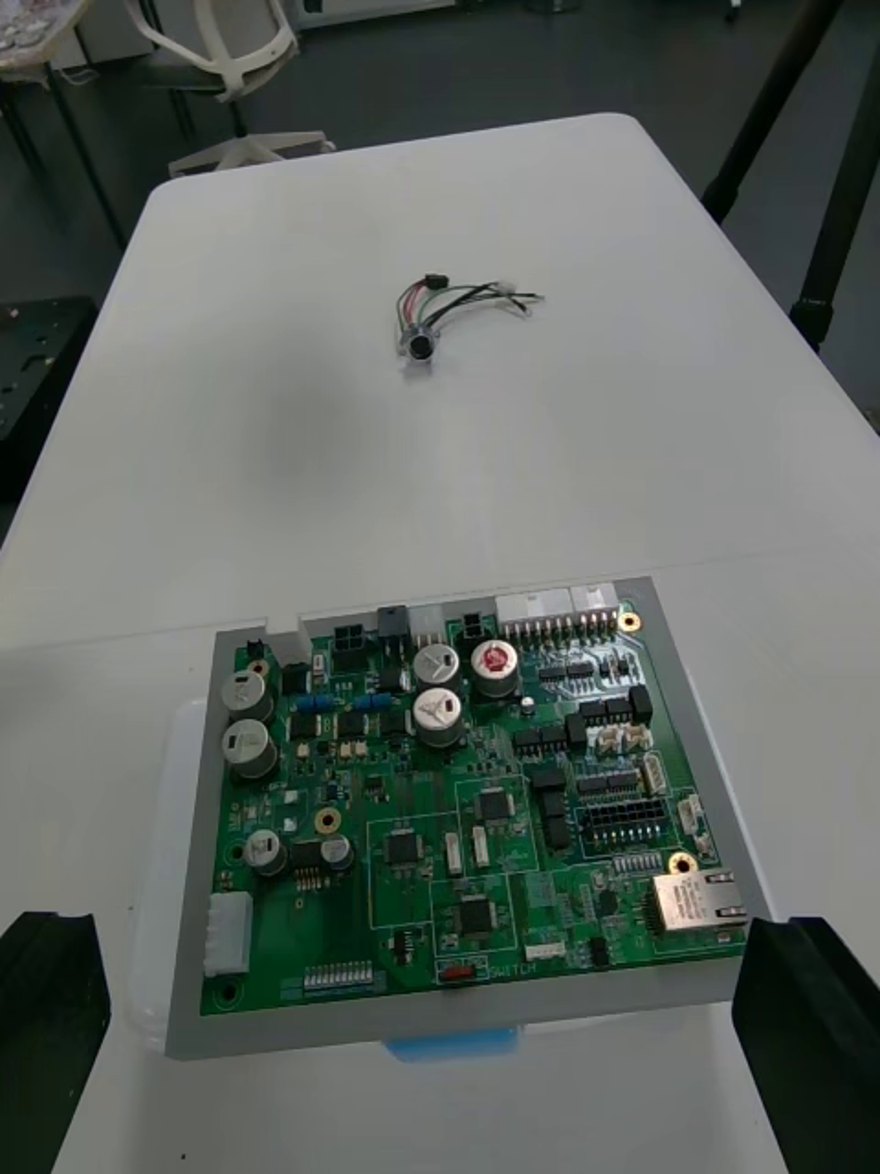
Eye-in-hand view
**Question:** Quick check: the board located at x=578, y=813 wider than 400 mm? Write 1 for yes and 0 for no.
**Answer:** 0

